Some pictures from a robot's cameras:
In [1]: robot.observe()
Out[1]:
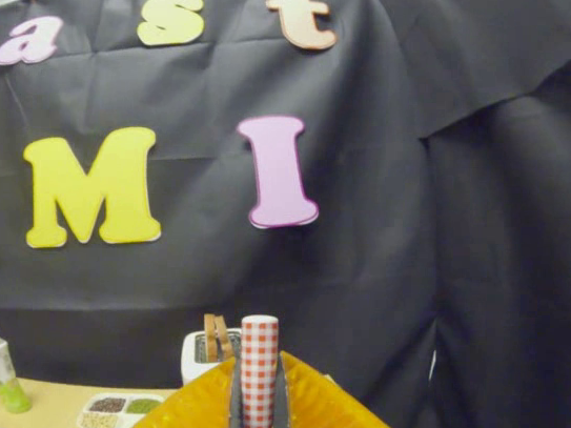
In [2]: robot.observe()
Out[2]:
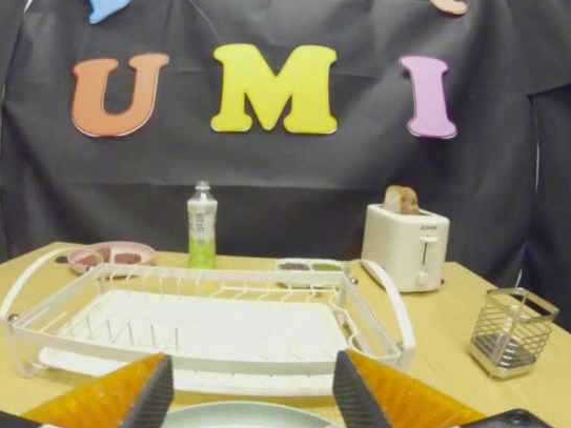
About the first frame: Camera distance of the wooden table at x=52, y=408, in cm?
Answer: Somewhere near 44.0 cm.
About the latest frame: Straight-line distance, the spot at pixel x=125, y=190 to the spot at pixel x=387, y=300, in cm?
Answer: Roughly 74.8 cm.
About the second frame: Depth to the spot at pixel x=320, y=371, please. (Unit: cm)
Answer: Close to 26.2 cm.
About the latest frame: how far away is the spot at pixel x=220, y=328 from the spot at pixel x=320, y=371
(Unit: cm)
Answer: I get 22.0 cm.
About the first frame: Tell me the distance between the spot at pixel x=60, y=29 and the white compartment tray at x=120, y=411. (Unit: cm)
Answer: They're about 114.6 cm apart.
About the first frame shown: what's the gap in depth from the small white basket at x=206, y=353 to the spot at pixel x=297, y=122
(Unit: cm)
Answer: 33.4 cm, approximately.
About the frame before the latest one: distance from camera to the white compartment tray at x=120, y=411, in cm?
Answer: I'd say 46.3 cm.
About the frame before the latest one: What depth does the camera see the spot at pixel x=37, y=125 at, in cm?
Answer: Maybe 66.1 cm.
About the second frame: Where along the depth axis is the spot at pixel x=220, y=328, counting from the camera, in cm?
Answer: Maybe 44.3 cm.
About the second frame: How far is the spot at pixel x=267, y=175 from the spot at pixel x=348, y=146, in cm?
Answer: The distance is about 24.0 cm.
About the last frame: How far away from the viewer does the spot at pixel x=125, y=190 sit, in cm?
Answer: Maybe 88.0 cm.
